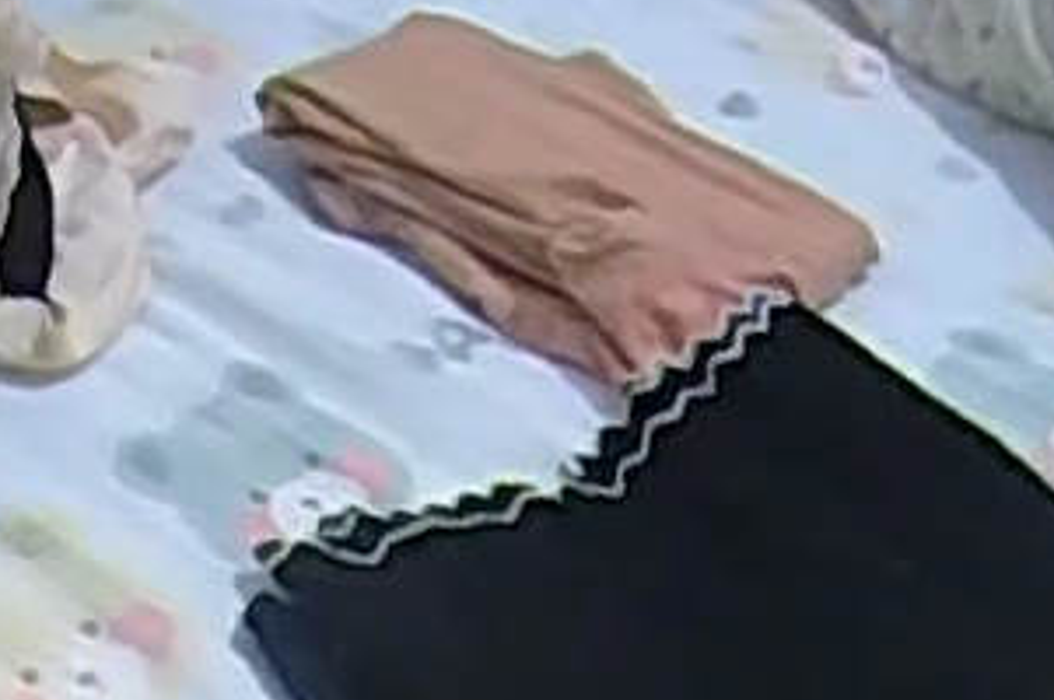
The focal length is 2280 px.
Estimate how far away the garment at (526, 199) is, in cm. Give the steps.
Edge pixels: (256, 93), (875, 258)
True size: about 27.6 cm
Size in the image = sqrt((875 - 256)^2 + (258 - 93)^2) = 641 px
Depth = focal length * true size / size in the image = 2280 * 27.6 / 641 = 98.2 cm
